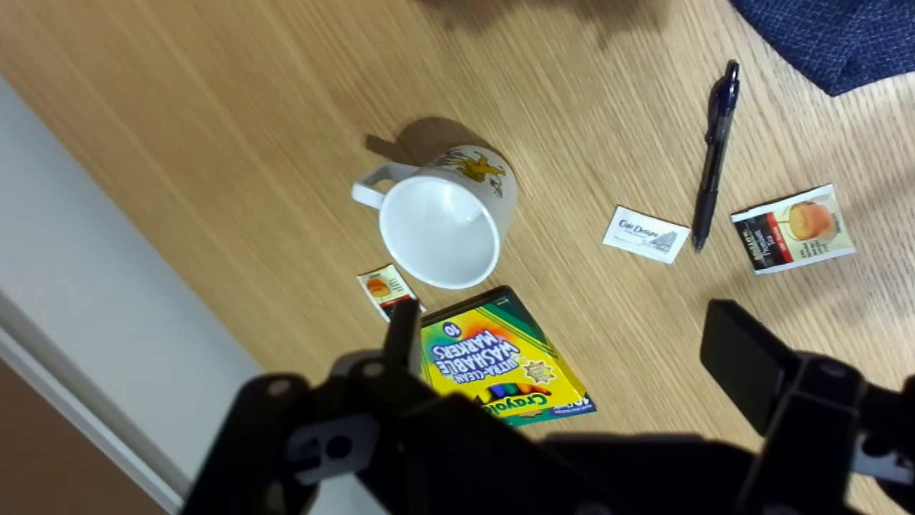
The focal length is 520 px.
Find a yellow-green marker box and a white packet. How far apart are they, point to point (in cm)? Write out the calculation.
Yellow-green marker box: pixel (494, 357), depth ≈ 53.5 cm
White packet: pixel (648, 233), depth ≈ 41.2 cm
Offset in the image plane ≈ 16.5 cm
Depth offset = 53.5 - 41.2 = 12.3 cm
Straight-line distance = √(offset in the image plane² + depth offset²) = √(16.5² + 12.3²) = 20.6 cm
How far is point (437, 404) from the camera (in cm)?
9.6
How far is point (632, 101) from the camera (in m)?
0.37
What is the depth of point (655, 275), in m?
0.43
